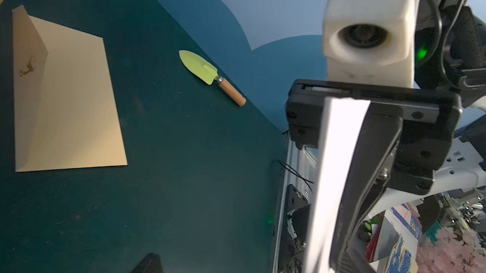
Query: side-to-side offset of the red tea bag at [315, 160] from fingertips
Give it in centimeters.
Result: not found
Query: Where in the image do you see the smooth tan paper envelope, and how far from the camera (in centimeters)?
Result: [72, 106], 30.8 centimeters
